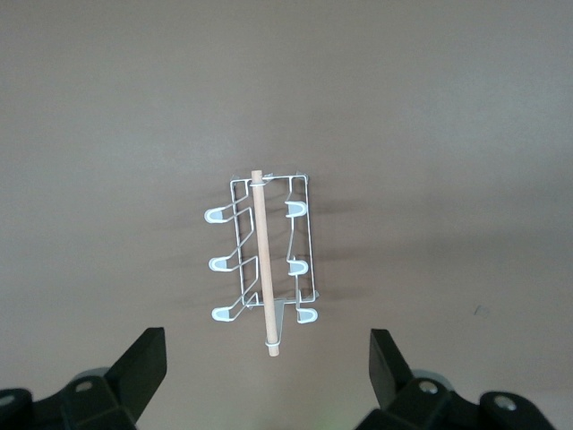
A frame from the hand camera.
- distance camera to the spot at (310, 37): 57.4 cm
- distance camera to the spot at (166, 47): 58.4 cm
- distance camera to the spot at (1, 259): 64.7 cm
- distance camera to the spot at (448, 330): 63.9 cm
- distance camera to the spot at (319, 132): 59.6 cm
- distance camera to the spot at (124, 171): 61.7 cm
